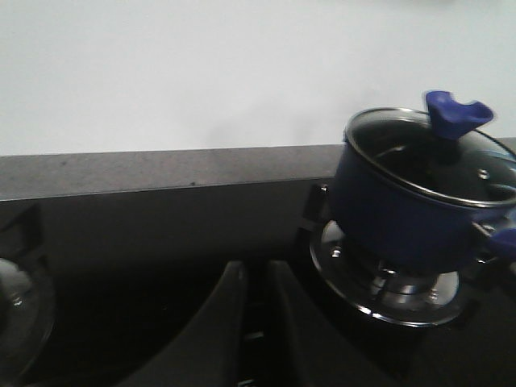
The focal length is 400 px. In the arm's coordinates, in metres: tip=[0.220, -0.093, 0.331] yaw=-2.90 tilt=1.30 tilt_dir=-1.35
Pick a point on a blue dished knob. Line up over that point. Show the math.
Blue dished knob: pixel (454, 118)
Going straight down, the gripper lands: below the picture
Gap right in the picture ≈ 0.172 m
Gap up in the picture ≈ 0.229 m
Picture right, in the arm's axes = (cos(yaw), sin(yaw)) = (cos(-2.90), sin(-2.90)) = (-0.971, -0.239)
Picture up, in the arm's axes = (-sin(yaw), cos(yaw)) = (0.239, -0.971)
Move = gap right · picture right + gap up · picture up = 0.172 · (-0.971, -0.239) + 0.229 · (0.239, -0.971) = (-0.112, -0.263) m
Target = tip + move = (0.220, -0.093) + (-0.112, -0.263) = (0.108, -0.356) m
Length of the move = √((-0.112)² + (-0.263)²) = 0.286 m
Lined up before the move (within 0.02 m)? 0.286 ≥ 0.02, so no
